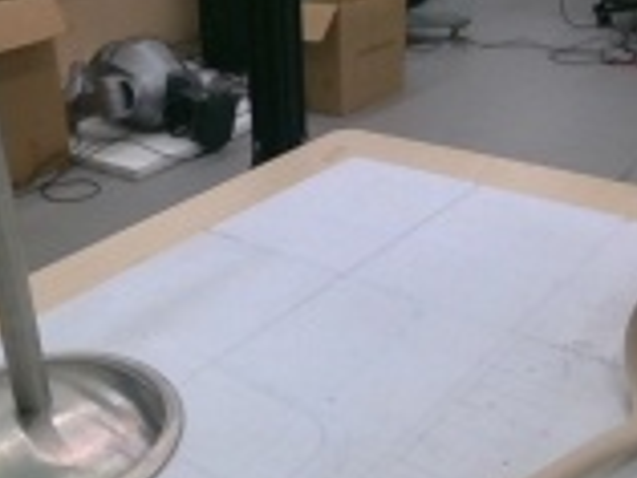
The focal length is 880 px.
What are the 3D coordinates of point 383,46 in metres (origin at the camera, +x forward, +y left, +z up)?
(3.013, -0.218, 0.662)

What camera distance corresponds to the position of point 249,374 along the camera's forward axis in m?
0.507

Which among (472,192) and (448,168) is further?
(448,168)

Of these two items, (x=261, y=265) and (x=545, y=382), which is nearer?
(x=545, y=382)

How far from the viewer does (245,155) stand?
2.624 meters

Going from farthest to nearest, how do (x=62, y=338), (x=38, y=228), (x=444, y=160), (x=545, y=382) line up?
(x=38, y=228) → (x=444, y=160) → (x=62, y=338) → (x=545, y=382)

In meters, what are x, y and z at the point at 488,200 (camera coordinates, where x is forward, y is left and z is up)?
(0.721, -0.137, 0.032)

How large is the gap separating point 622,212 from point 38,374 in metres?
0.460

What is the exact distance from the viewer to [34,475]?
424 millimetres

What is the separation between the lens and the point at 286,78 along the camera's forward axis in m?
1.708

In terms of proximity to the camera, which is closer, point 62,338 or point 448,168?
point 62,338

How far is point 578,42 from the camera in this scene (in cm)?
376.4

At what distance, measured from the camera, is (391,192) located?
0.743 meters

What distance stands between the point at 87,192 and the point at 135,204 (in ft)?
0.591

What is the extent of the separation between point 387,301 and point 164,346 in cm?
14.6

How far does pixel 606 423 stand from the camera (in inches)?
18.15

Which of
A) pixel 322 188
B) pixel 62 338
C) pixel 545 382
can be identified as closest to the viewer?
pixel 545 382

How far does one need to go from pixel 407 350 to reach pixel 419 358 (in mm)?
12

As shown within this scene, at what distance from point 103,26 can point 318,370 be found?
9.749 feet

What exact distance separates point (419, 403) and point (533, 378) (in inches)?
2.63

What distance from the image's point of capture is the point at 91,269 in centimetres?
63.0

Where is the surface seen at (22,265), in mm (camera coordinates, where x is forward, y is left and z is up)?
(417, 142, -13)

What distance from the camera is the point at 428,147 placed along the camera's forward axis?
83.6cm
